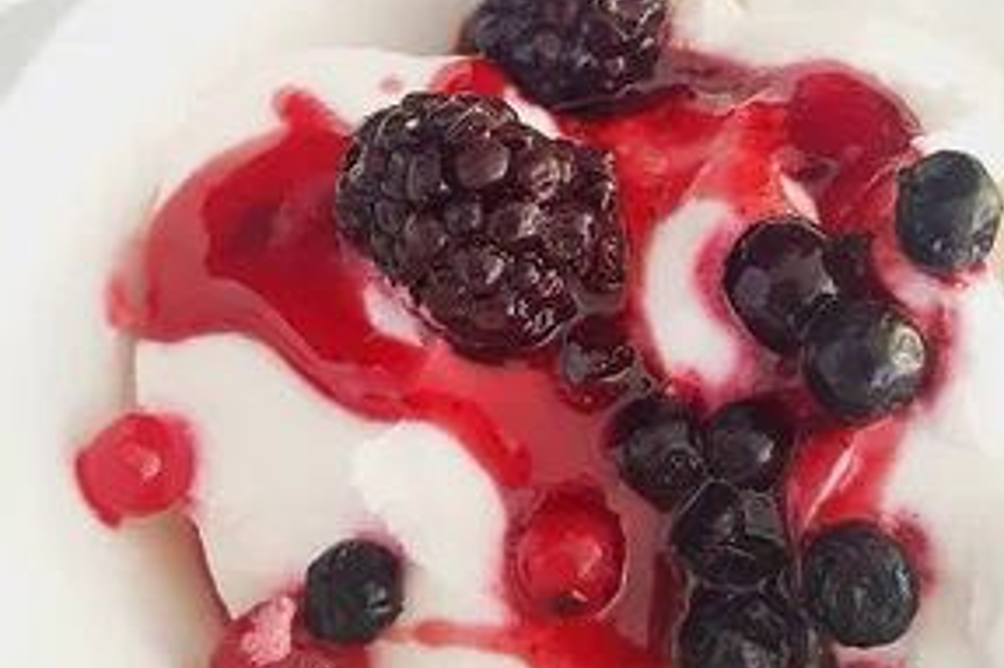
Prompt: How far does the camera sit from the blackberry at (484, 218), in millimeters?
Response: 229 millimeters.

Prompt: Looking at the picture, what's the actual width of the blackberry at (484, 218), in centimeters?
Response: 2.2 centimeters.

